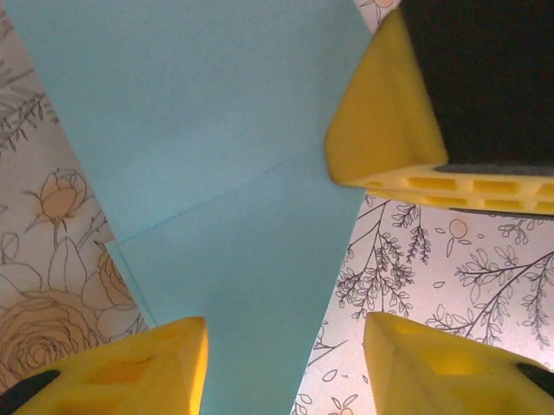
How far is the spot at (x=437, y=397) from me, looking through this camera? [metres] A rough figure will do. 0.05 metres
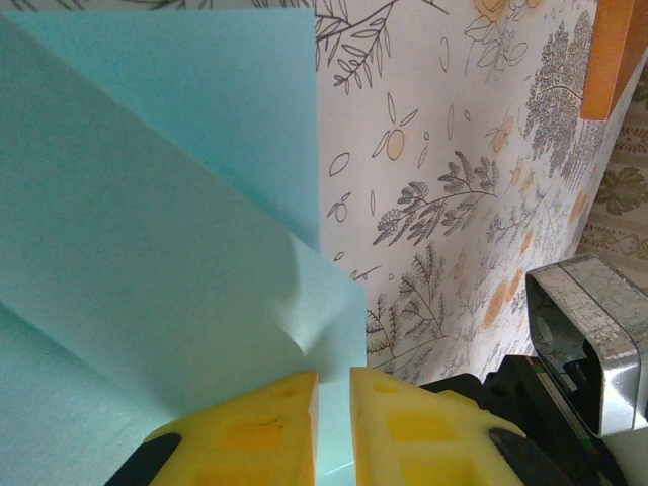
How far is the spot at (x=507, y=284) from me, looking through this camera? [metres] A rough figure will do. 0.29 metres
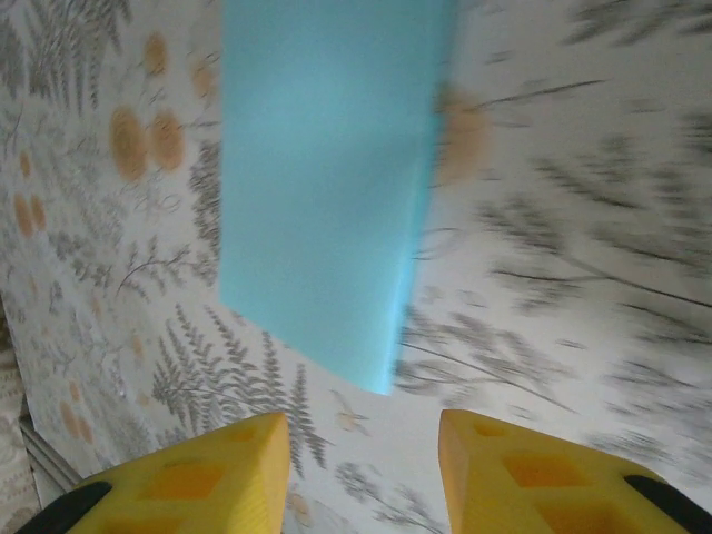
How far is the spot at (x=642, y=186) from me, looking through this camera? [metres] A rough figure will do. 0.10 metres
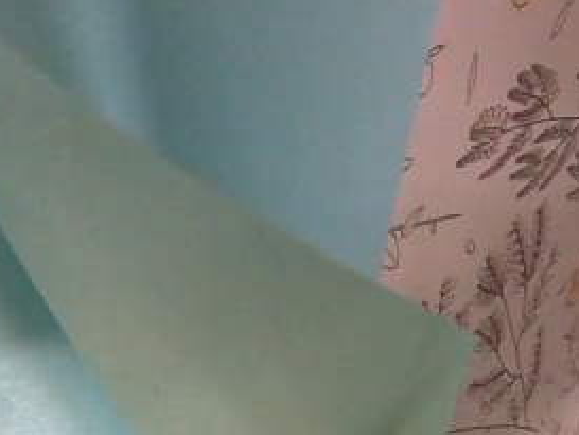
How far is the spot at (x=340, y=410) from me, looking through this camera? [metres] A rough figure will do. 0.11 metres
